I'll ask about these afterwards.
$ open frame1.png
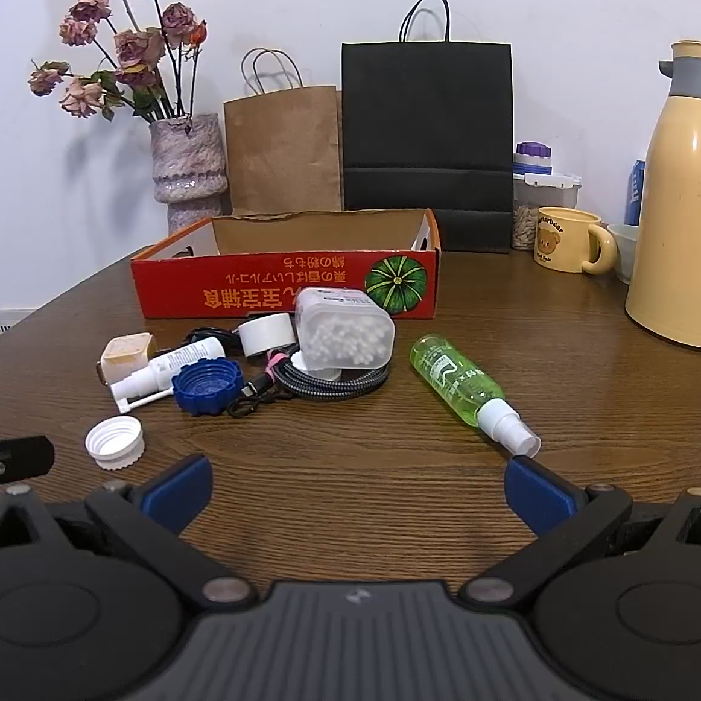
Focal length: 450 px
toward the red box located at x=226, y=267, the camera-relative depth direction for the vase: closer
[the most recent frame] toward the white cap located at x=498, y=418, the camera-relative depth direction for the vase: closer
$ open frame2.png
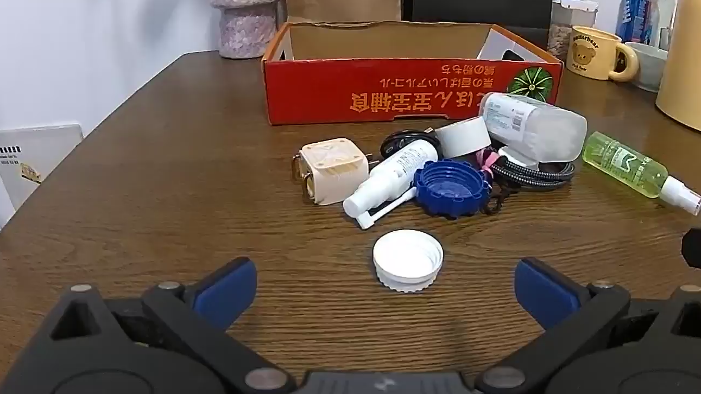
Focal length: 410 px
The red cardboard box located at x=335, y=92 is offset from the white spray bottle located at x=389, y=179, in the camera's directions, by 54 mm left, 82 mm up and 116 mm forward.
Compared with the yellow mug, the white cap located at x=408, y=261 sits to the left in the photo.
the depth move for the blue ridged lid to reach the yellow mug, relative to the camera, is farther
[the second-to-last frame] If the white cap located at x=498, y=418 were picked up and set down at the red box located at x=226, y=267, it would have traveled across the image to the left.
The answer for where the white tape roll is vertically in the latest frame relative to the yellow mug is down.
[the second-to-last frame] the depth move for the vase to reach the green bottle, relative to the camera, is closer
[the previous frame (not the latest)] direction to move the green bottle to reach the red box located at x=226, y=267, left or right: left
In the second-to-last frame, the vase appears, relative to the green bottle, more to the left.
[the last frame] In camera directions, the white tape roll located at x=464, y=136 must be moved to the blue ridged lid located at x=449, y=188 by 19 mm left, 40 mm down and 44 mm back.
